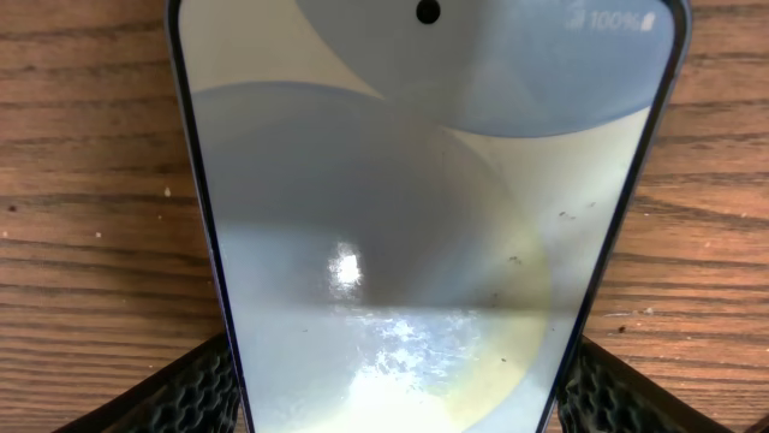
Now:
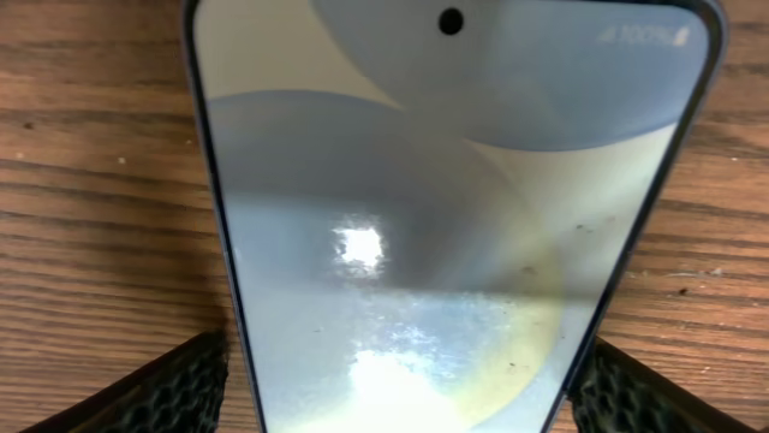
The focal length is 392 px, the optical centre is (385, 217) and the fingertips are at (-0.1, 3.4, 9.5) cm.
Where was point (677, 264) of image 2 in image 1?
[612, 305]
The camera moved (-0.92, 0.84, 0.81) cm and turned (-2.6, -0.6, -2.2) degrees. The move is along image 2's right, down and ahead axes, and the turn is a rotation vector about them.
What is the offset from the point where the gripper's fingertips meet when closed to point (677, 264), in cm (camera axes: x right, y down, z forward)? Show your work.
Match in image 1: (612, 305)
Lens distortion: small
Corrected for the turn = (612, 305) rotated by (2.6, 0.6, 2.2) degrees = (612, 296)
Shift in x = 612 − 677 = -65 px
Pixels from centre = 612 − 385 = 227 px
Depth = (focal length × move right − pixels from centre × move ahead) / shift = (392 × (-0.92) − 227 × 0.81) / (-65) = (-360.64 − 183.87) / (-65) = -544.51 / (-65) = 8.4 cm
Right of the camera = (x − centre x) × depth / focal length = (677 − 385) × 8.4 / 392 = 6.3 cm
Down from the camera = (y − centre y) × depth / focal length = (264 − 217) × 8.4 / 392 = 1.0 cm
Offset = (right, down, depth) − fingertips = (6.3, 1.0, 8.4) − (-0.1, 3.4, 9.5) = (6.4, -2.4, -1.1) cm
Between the fingers? no
